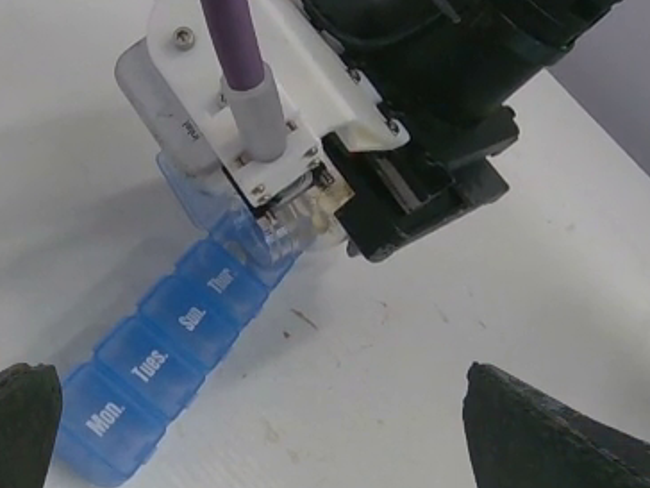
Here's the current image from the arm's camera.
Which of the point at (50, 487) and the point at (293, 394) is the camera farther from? the point at (293, 394)
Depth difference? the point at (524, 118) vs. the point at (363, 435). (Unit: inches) about 12.0 inches
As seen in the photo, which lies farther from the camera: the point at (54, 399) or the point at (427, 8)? the point at (427, 8)
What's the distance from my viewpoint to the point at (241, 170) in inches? about 6.5 inches
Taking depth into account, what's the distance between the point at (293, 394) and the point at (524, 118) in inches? about 15.8 inches
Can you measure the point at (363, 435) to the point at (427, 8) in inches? about 7.3 inches
